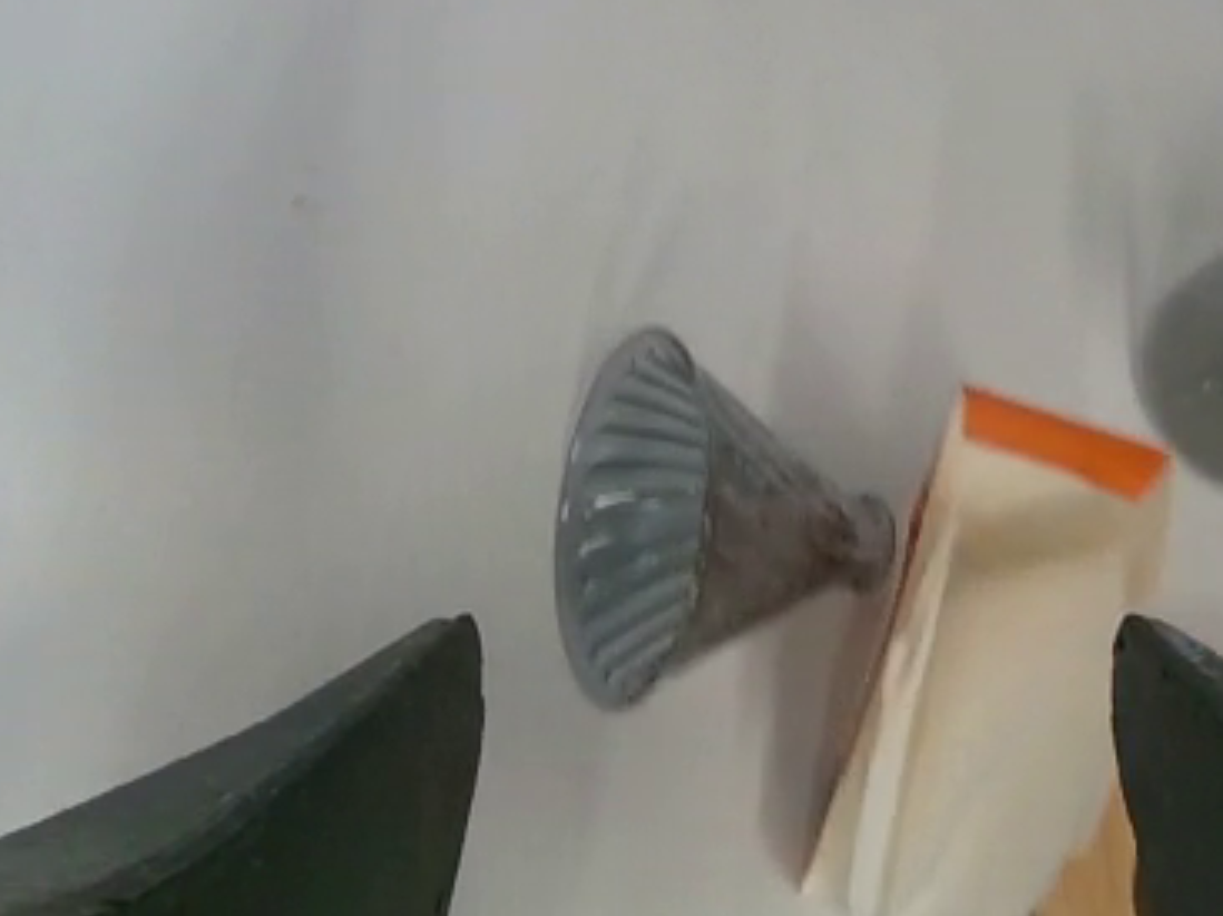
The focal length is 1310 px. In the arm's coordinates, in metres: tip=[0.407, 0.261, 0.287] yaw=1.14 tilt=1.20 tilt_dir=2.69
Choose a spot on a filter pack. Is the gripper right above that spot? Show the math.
Filter pack: at (990, 663)
Spot straight below the gripper: (765, 826)
Error right in the image ≈ 0.052 m
Error up in the image ≈ 0.029 m
Image right, in the arm's axes = (cos(yaw), sin(yaw)) = (cos(1.14), sin(1.14)) = (0.418, 0.909)
Image up, in the arm's axes = (-sin(yaw), cos(yaw)) = (-0.909, 0.418)
Move = error right * image right + error up * image up = 0.052 * (0.418, 0.909) + 0.029 * (-0.909, 0.418) = (-0.005, 0.059) m
Goal = tip + move = (0.407, 0.261) + (-0.005, 0.059) = (0.402, 0.320) m
Distance to move = sqrt((-0.005)^2 + 0.059^2) = 0.059 m
Lined up (within 0.02 m)? 0.059 >= 0.02, so no
